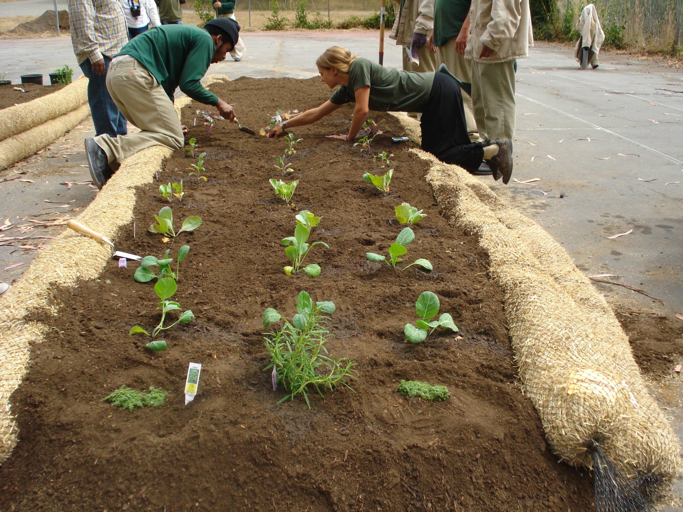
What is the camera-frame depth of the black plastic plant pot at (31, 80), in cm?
750.0
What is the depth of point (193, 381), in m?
1.616
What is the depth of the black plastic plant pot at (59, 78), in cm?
746.9
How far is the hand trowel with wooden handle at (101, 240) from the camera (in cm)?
256.4
